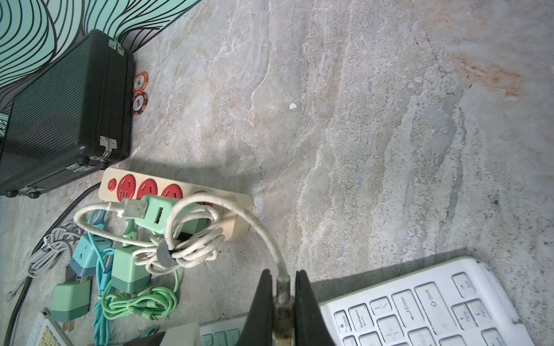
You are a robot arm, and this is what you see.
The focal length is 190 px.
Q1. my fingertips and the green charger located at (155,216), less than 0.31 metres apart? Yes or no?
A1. yes

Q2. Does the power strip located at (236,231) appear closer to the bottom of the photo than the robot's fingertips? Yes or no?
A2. no

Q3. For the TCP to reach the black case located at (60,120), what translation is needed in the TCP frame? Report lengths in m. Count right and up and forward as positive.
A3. [-0.354, 0.018, 0.243]

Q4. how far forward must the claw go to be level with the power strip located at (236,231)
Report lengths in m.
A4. 0.088

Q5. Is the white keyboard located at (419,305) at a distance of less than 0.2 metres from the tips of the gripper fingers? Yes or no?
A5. yes

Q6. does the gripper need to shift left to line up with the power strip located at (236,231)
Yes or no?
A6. yes

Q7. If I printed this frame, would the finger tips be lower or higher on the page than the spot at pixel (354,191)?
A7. lower

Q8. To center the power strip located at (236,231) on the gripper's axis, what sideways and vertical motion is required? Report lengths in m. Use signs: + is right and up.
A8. [-0.047, -0.052]

